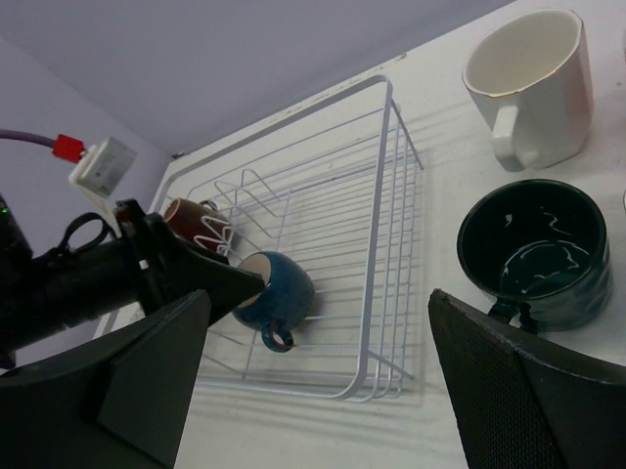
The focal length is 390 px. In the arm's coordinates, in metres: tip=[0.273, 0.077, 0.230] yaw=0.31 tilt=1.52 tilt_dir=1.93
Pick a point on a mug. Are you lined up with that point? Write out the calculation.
Mug: pixel (533, 49)
Spot straight below the gripper: (497, 397)
Gap right in the picture ≈ 0.119 m
Gap up in the picture ≈ 0.235 m
Picture right, in the arm's axes = (cos(yaw), sin(yaw)) = (cos(0.31), sin(0.31)) = (0.952, 0.305)
Picture up, in the arm's axes = (-sin(yaw), cos(yaw)) = (-0.305, 0.952)
Move = gap right × picture right + gap up × picture up = 0.119 × (0.952, 0.305) + 0.235 × (-0.305, 0.952) = (0.042, 0.260) m
Target = tip + move = (0.273, 0.077) + (0.042, 0.260) = (0.315, 0.337) m
Length of the move = √(0.042² + 0.260²) = 0.263 m
Lined up (within 0.02 m)? 0.263 ≥ 0.02, so no
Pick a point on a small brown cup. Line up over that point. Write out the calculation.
Small brown cup: pixel (199, 224)
Spot straight below the gripper: (497, 397)
Gap right in the picture ≈ -0.321 m
Gap up in the picture ≈ 0.267 m
Picture right, in the arm's axes = (cos(yaw), sin(yaw)) = (cos(0.31), sin(0.31)) = (0.952, 0.305)
Picture up, in the arm's axes = (-sin(yaw), cos(yaw)) = (-0.305, 0.952)
Move = gap right × picture right + gap up × picture up = -0.321 × (0.952, 0.305) + 0.267 × (-0.305, 0.952) = (-0.387, 0.156) m
Target = tip + move = (0.273, 0.077) + (-0.387, 0.156) = (-0.114, 0.233) m
Length of the move = √((-0.387)² + 0.156²) = 0.417 m
Lined up already (within 0.02 m)? 0.417 ≥ 0.02, so no
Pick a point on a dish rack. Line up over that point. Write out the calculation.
Dish rack: pixel (323, 191)
Spot straight below the gripper: (497, 397)
Gap right in the picture ≈ -0.159 m
Gap up in the picture ≈ 0.297 m
Picture right, in the arm's axes = (cos(yaw), sin(yaw)) = (cos(0.31), sin(0.31)) = (0.952, 0.305)
Picture up, in the arm's axes = (-sin(yaw), cos(yaw)) = (-0.305, 0.952)
Move = gap right × picture right + gap up × picture up = -0.159 × (0.952, 0.305) + 0.297 × (-0.305, 0.952) = (-0.242, 0.234) m
Target = tip + move = (0.273, 0.077) + (-0.242, 0.234) = (0.031, 0.311) m
Length of the move = √((-0.242)² + 0.234²) = 0.337 m
Lined up already (within 0.02 m)? 0.337 ≥ 0.02, so no
